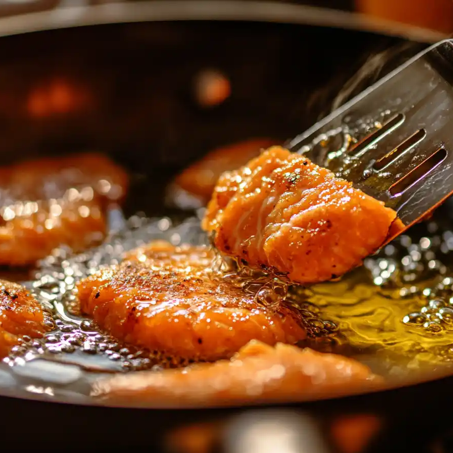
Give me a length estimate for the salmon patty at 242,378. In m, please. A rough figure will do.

0.08 meters

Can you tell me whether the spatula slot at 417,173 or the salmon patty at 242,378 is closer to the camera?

The salmon patty

